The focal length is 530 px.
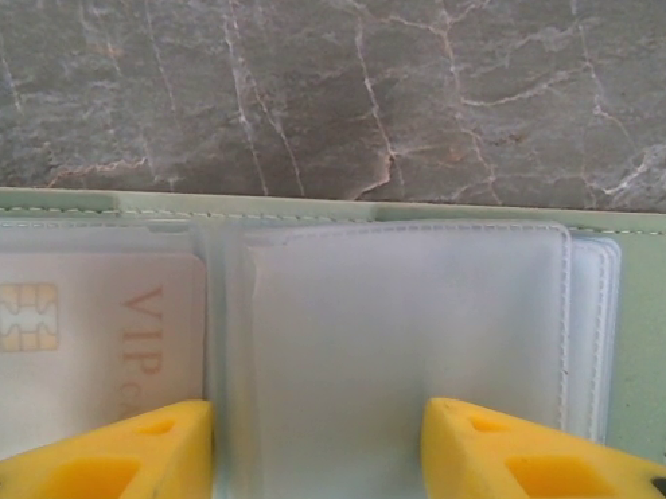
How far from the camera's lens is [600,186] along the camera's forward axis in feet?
0.304

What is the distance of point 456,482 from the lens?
0.247 feet

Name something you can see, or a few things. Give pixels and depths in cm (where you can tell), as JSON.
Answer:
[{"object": "clear sleeve", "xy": [409, 310]}, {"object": "chip card", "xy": [32, 336], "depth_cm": 8.5}]

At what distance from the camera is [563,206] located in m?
0.093

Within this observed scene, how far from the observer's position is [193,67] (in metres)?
0.085

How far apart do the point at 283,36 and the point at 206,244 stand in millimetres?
37

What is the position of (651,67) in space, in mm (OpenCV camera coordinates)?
(54, -31, 89)

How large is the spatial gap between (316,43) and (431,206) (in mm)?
34

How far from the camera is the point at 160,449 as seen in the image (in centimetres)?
7.1

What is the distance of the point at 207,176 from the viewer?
8.9 centimetres

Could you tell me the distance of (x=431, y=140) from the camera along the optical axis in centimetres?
9.0

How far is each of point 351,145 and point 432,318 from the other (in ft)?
0.104

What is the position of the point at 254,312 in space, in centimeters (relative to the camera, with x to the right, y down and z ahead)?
(-1.2, 1.0, 8.3)

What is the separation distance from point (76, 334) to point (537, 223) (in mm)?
79

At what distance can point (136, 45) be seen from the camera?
3.30 inches
